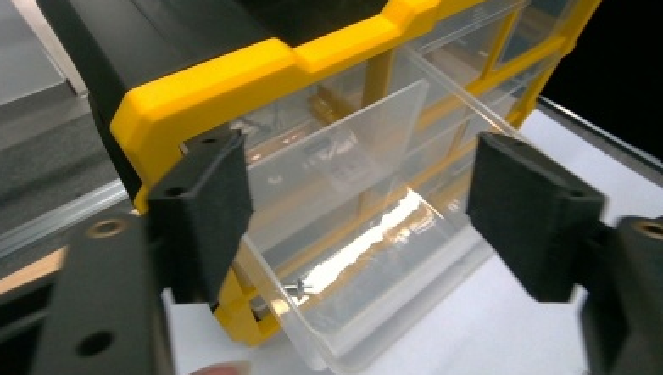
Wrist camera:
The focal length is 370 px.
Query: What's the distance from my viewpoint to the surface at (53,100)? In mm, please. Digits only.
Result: 1582
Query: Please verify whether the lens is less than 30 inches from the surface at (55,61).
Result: No.
